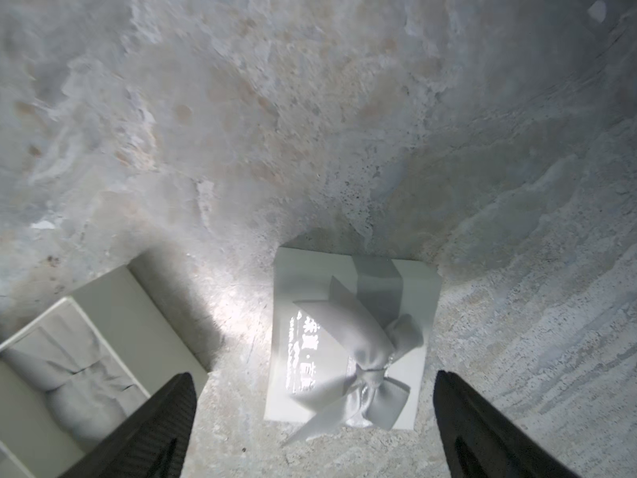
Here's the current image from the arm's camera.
camera range to pixel (98,256) (m):
0.131
depth of pixel (386,313) (m):
0.118
pixel (8,107) observed depth (m):
0.115
pixel (32,55) depth from viewpoint (m):
0.112
